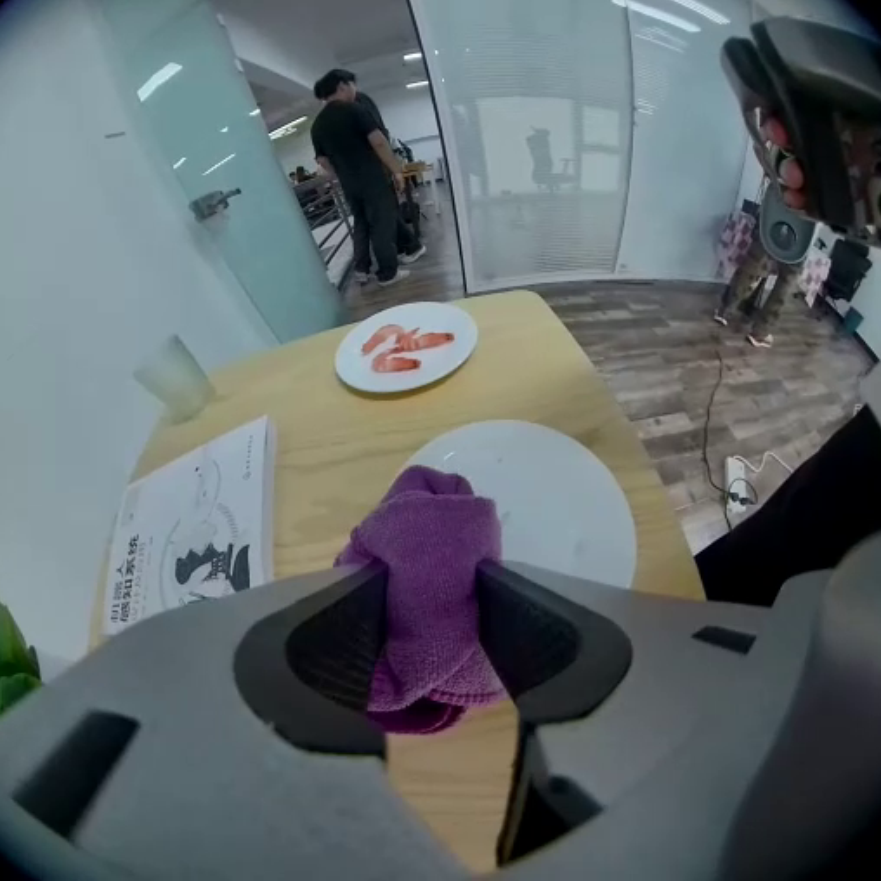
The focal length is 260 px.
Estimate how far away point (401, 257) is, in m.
2.240
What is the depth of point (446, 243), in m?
2.399
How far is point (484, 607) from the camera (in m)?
0.084
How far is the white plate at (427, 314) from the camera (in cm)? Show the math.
Actual size ≈ 15.2 cm
Opposite edges: (339, 374), (473, 320)
Apparent size = sqrt((473 - 339)^2 + (374 - 320)^2) = 144 px
Distance from the camera = focal length * actual size / apparent size = 260 * 15.2 / 144 = 27.4 cm
